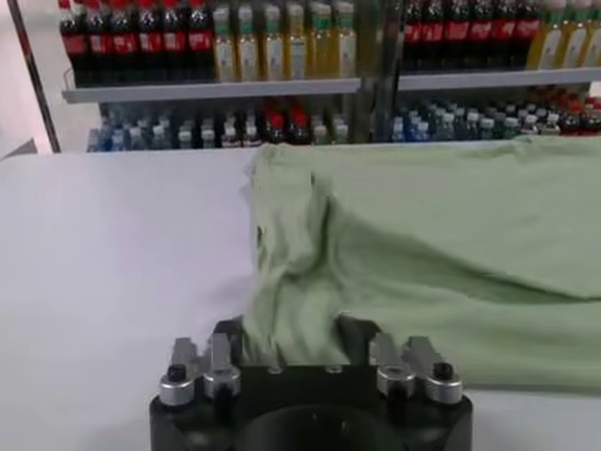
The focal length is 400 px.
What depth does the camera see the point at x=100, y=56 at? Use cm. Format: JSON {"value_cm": 112.2}
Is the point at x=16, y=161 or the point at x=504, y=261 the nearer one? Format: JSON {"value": "point at x=504, y=261"}
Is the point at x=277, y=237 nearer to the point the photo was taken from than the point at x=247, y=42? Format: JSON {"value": true}
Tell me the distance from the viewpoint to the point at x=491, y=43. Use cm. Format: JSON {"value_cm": 126.3}
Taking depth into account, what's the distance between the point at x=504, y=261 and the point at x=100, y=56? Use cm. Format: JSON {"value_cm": 121.0}
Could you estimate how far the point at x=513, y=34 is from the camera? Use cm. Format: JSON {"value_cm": 126.0}
